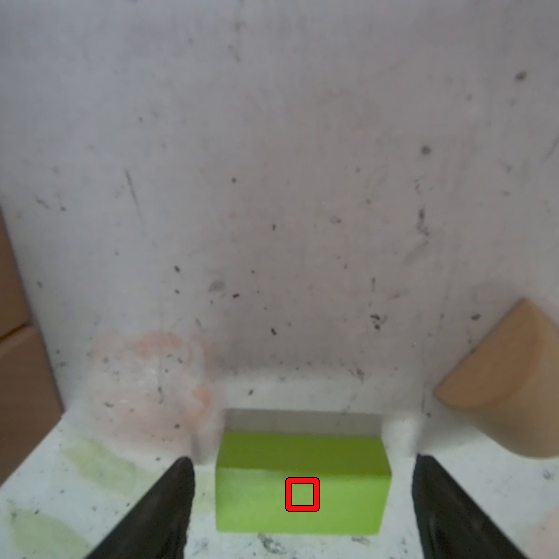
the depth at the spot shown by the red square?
Approx. 8.9 cm
